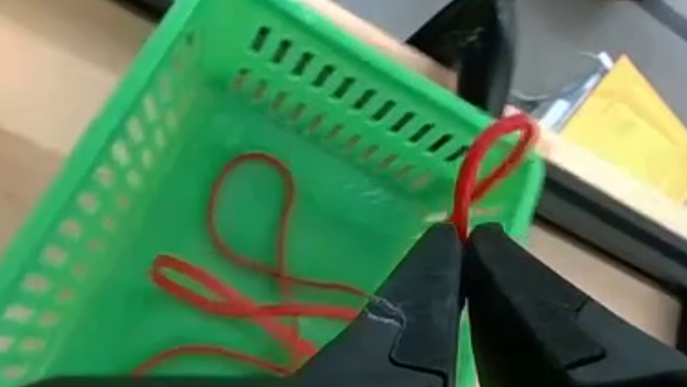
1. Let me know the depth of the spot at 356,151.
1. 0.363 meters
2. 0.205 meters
2
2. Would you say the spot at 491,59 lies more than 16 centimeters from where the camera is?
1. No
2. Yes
2
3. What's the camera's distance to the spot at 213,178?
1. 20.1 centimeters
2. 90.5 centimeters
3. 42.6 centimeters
1
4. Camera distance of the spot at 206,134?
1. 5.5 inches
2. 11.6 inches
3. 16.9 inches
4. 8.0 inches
4
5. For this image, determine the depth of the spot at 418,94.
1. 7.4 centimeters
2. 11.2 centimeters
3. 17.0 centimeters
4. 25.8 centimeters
3
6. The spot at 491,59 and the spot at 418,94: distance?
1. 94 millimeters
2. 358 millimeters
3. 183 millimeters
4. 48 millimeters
4
